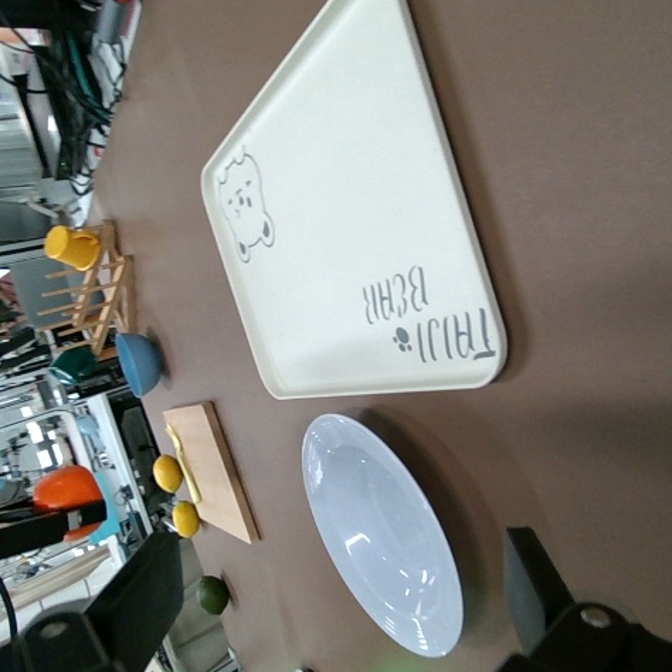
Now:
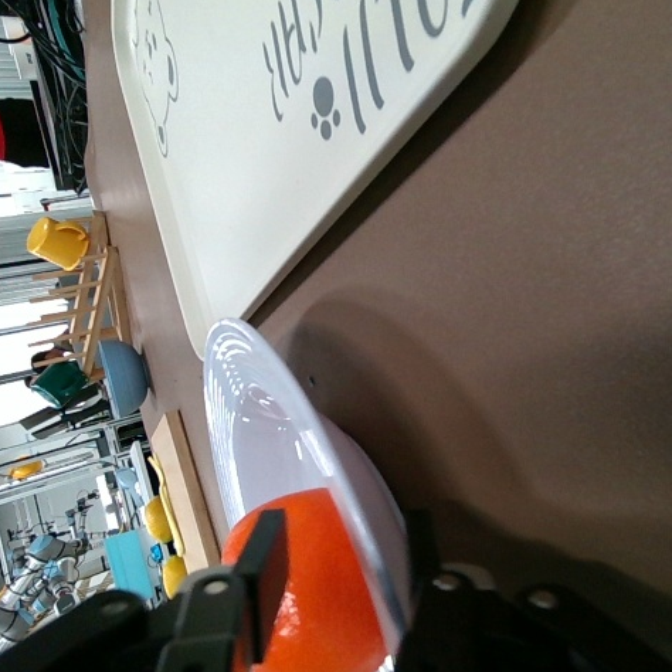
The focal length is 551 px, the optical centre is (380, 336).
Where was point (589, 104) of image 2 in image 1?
[511, 408]
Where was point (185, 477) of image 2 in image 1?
[220, 451]
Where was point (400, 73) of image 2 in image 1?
[445, 357]
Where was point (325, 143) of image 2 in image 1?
[400, 351]
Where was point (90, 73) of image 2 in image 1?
[122, 126]
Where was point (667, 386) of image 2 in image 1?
[529, 486]
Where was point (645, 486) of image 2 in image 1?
[523, 510]
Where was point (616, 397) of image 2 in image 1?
[515, 485]
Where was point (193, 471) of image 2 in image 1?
[225, 447]
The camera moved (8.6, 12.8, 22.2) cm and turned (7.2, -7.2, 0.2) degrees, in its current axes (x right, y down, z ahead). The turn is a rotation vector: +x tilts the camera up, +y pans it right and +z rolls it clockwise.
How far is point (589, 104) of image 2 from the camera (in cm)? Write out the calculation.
Same point in image 1: (511, 408)
Lens distortion: small
Corrected for the turn = (511, 408) rotated by (-7.2, 7.2, -0.2) degrees = (592, 484)
Parallax in y = 484 - 104 = 380 px
Pixels from centre = 484 - 336 = 148 px
Depth = (focal length * move down - pixels from centre * move ahead) / parallax = (551 * 12.8 - 148 * 22.2) / 380 = (7052.8 - 3285.6) / 380 = 3767.2 / 380 = 9.9 cm
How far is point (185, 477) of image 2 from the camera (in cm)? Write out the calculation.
Same point in image 1: (220, 451)
Lens distortion: small
Corrected for the turn = (220, 451) rotated by (-7.2, 7.2, -0.2) degrees = (289, 522)
Parallax in x = 289 - 185 = 104 px
Pixels from centre = 289 - 380 = -91 px
Depth = (focal length * move right - pixels from centre * move ahead) / parallax = (551 * 8.6 - (-91) * 22.2) / 104 = (4738.6 - (-2020.2)) / 104 = 6758.8 / 104 = 65.0 cm
